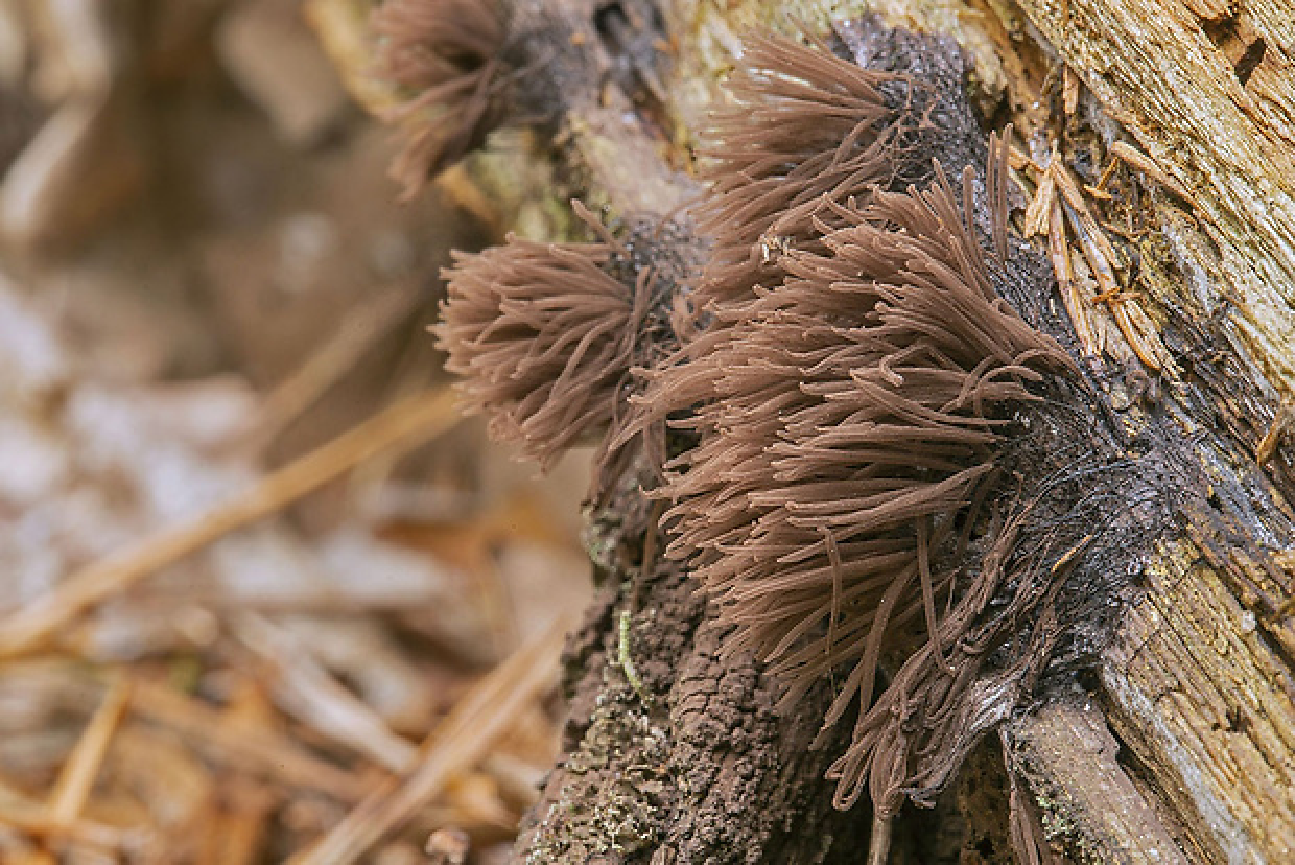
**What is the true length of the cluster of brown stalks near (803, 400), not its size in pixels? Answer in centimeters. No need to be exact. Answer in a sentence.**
In real life, the cluster of brown stalks near (803, 400) is about 4cm long.

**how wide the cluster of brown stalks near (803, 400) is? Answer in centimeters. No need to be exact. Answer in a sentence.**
The cluster of brown stalks near (803, 400) is roughly 3cm across.

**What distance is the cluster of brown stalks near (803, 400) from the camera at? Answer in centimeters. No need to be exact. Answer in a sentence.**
In camera coordinates, the cluster of brown stalks near (803, 400) has a depth of 10cm.

